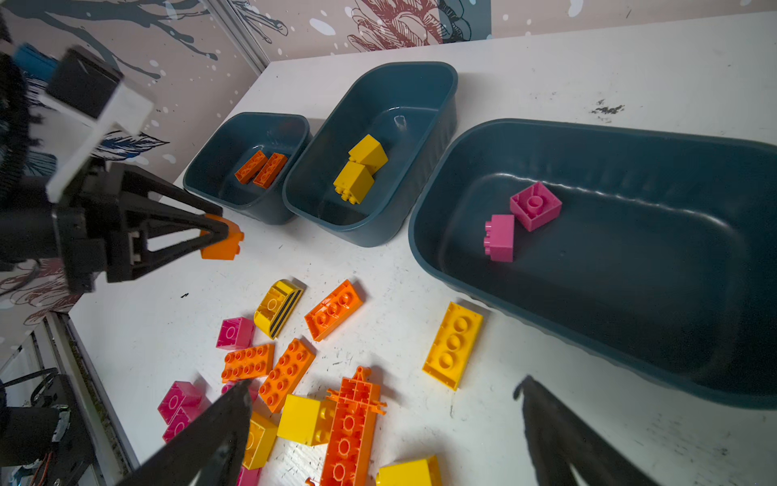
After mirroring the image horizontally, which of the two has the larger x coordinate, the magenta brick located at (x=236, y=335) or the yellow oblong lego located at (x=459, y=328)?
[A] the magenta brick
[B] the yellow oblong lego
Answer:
A
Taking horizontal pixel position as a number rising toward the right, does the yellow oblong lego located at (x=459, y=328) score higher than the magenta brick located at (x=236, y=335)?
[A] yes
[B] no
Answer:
A
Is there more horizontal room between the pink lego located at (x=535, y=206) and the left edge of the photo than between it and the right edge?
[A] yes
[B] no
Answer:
A
